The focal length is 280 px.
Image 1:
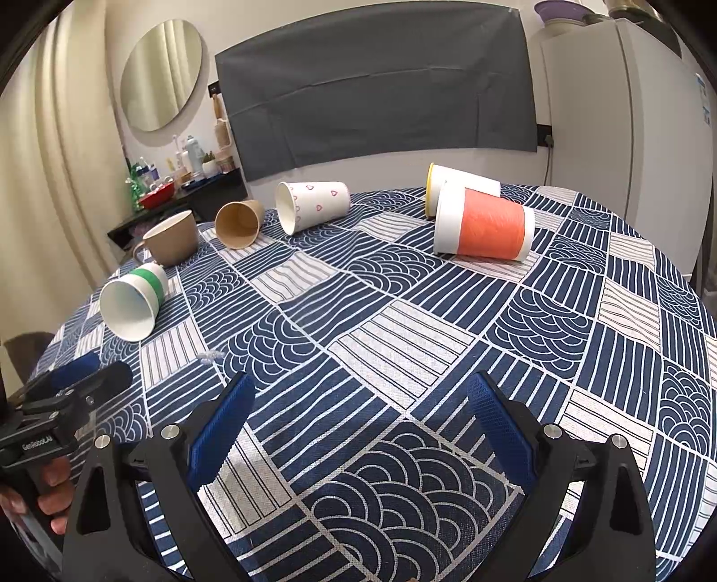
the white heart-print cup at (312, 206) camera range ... 13.4 inches
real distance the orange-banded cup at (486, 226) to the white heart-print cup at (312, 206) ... 8.7 inches
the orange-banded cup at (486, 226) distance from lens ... 8.4 inches
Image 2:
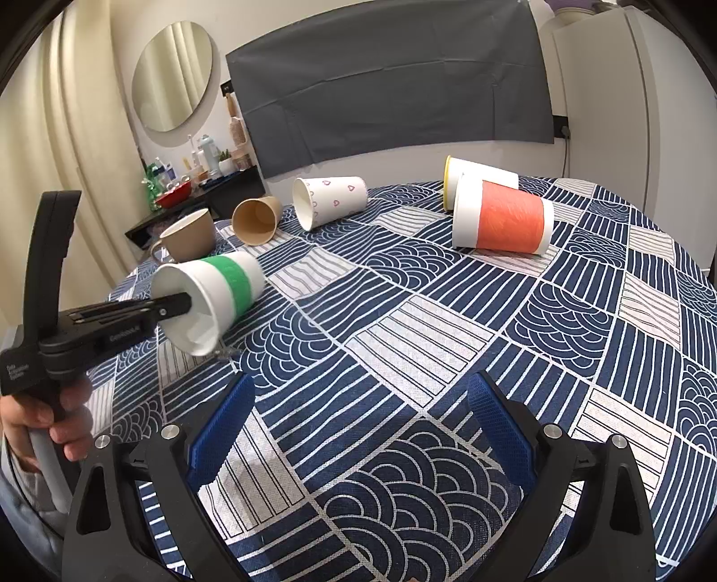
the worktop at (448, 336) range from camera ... 6.9 inches
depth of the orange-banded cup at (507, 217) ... 7.9 inches
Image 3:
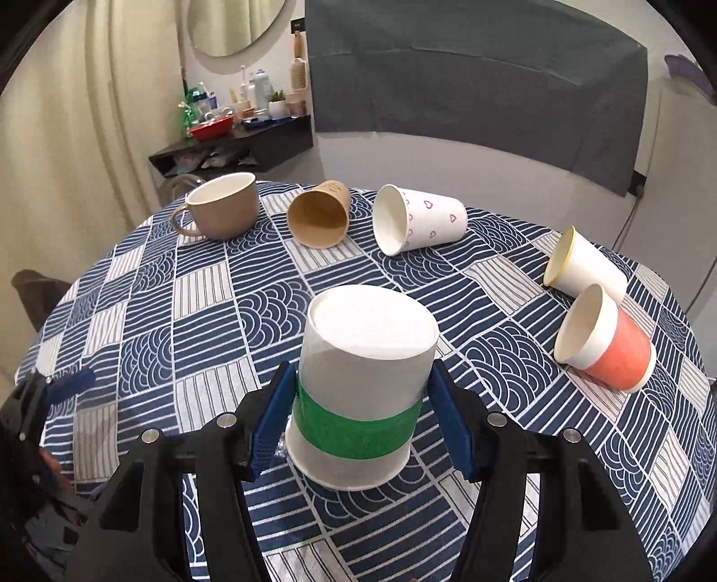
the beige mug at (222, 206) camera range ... 11.4 inches
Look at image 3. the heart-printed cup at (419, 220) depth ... 10.0 inches
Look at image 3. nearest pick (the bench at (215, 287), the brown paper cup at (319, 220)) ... the bench
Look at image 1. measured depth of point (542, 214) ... 12.8 inches
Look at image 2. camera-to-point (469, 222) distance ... 8.4 inches
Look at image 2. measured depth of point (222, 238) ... 18.4 inches
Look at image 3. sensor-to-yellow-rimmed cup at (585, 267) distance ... 8.0 inches
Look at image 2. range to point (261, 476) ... 4.7 inches
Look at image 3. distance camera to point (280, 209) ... 15.4 inches
